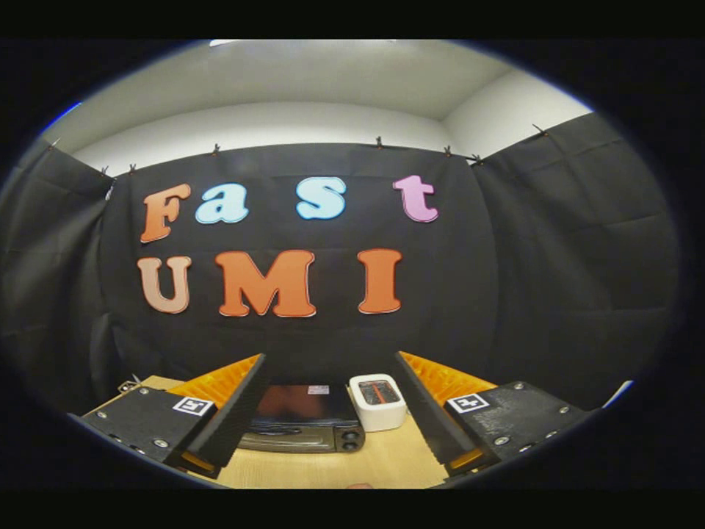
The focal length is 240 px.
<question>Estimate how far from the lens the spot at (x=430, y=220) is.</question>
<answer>It's about 99.1 centimeters away.</answer>
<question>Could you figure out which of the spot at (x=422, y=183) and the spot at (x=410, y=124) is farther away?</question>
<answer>It would be the spot at (x=410, y=124).</answer>
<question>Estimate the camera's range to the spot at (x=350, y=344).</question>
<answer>It's 87.6 centimeters away.</answer>
